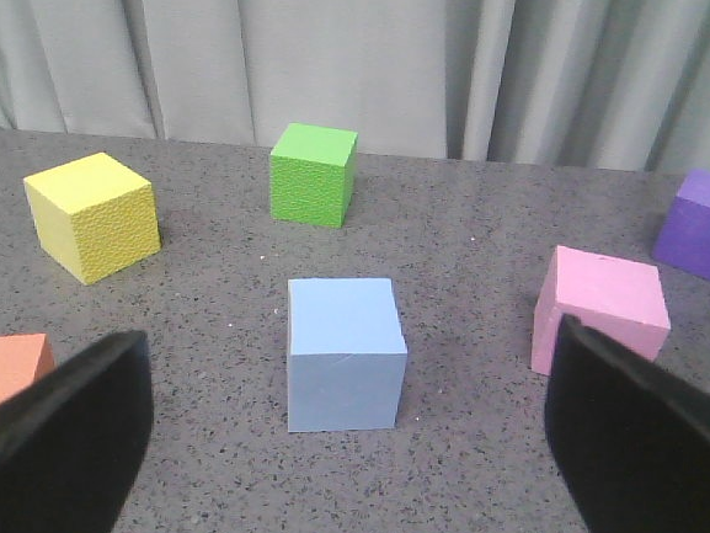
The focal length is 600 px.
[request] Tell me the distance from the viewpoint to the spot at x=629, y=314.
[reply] Maybe 13.7 inches.
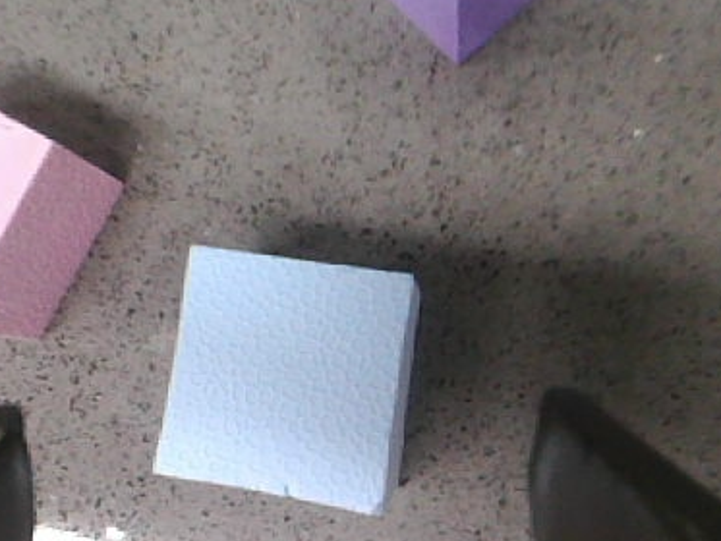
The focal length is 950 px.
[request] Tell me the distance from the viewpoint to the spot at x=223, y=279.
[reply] Maybe 9.6 inches.
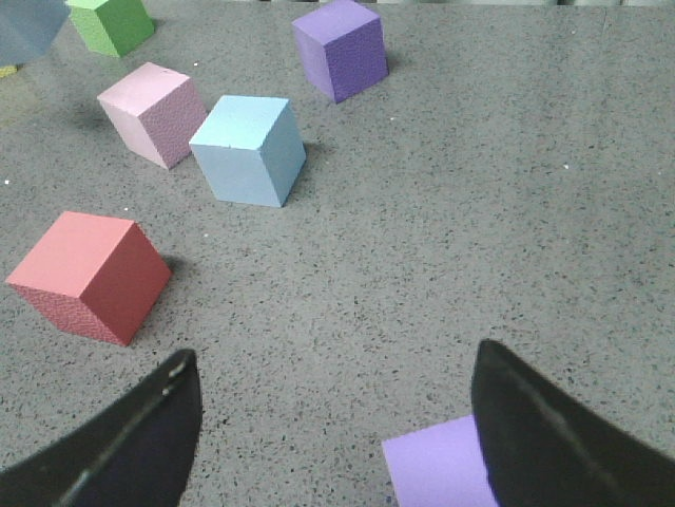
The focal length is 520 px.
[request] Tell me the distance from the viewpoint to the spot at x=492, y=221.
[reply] Maybe 14.4 inches.
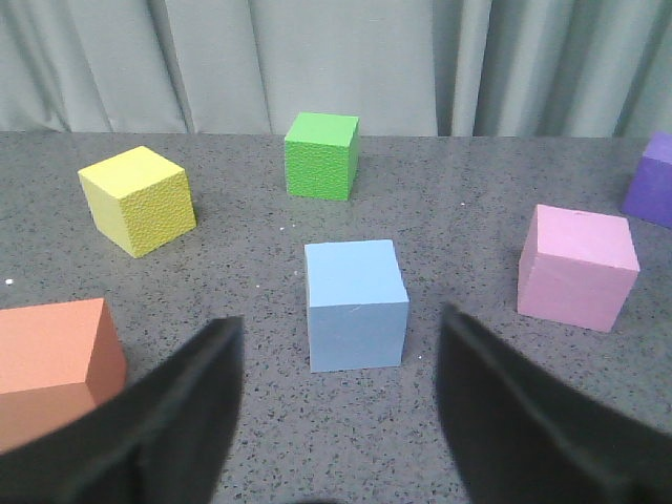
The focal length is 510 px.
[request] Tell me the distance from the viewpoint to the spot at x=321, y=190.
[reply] Maybe 19.4 inches.
